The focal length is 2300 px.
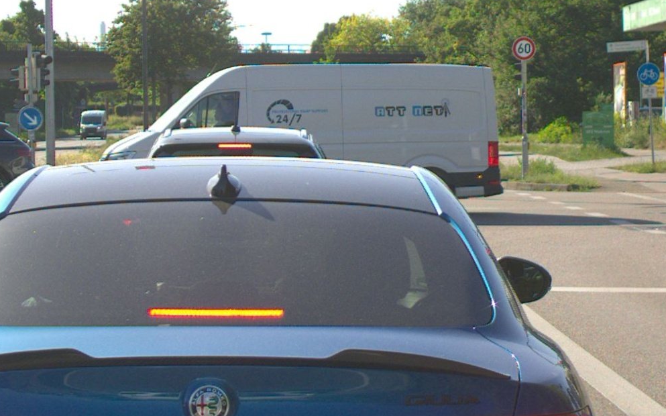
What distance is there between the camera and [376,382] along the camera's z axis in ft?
14.9

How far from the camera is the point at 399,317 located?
5.06m

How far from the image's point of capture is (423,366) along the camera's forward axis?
4.82 metres

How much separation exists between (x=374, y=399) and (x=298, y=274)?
1.68 ft

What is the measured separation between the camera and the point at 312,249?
516cm

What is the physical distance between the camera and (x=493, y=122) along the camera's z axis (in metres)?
38.3

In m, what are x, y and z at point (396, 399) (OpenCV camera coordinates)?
(0.13, 0.38, 4.60)

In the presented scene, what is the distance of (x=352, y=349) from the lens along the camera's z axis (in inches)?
192

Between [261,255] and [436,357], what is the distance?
0.45 m

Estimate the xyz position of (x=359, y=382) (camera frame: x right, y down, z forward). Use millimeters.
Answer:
(52, 342, 4553)

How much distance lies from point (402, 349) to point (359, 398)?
38 centimetres

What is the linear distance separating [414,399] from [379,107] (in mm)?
33509

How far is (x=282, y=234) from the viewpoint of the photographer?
4.82m

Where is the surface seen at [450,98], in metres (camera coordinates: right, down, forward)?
(1.95, -1.81, 38.24)

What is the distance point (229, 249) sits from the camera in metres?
5.04

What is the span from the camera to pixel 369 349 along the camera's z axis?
491cm
